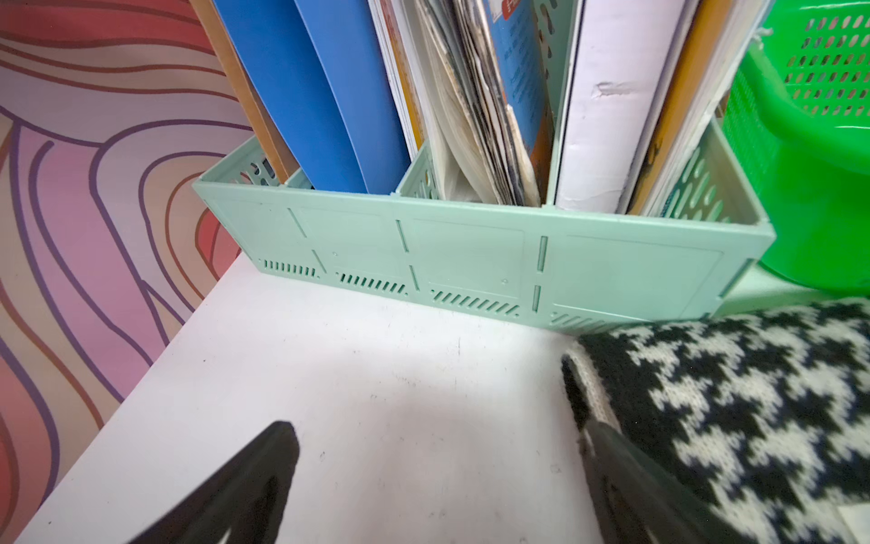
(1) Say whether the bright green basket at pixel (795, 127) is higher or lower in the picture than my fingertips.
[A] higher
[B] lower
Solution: A
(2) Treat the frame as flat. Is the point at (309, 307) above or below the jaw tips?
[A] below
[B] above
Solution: B
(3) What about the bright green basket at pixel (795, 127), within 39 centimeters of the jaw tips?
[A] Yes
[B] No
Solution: A
